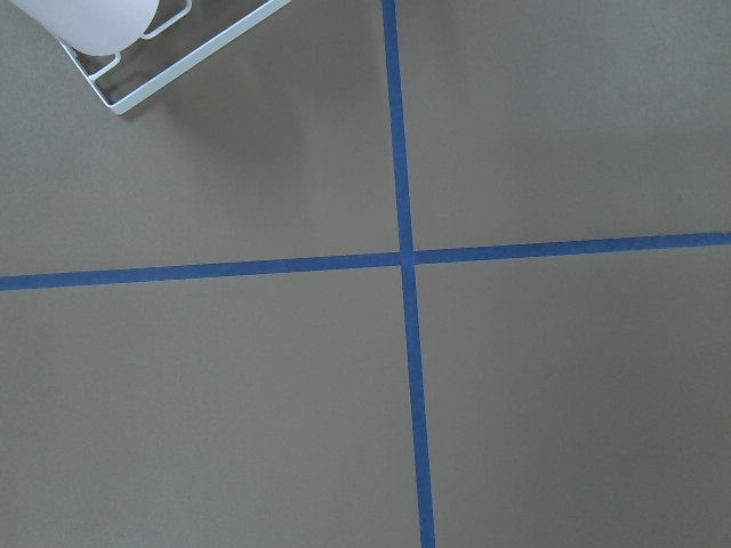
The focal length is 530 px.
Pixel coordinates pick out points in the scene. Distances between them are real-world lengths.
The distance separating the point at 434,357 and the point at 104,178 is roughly 27.5 centimeters.
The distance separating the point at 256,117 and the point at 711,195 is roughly 34.3 centimeters.
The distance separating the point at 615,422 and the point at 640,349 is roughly 5.6 centimeters.
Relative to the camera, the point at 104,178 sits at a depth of 39.0 centimeters.
